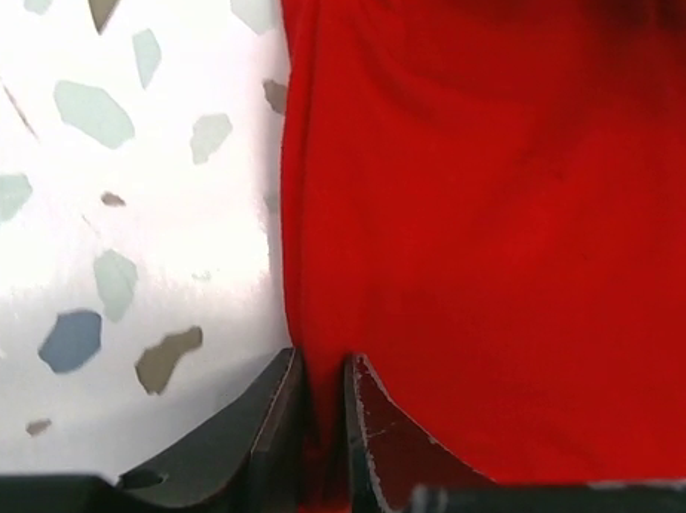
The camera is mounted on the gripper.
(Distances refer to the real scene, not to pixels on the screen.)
line length the point at <309, 186> to the point at <325, 128> = 0.016 m.
range to the point at <309, 186> = 0.150 m.
more distant of the point at <17, 226> / the point at <541, 166> = The point at <541, 166>.
the point at <325, 128> range from camera = 0.153 m.
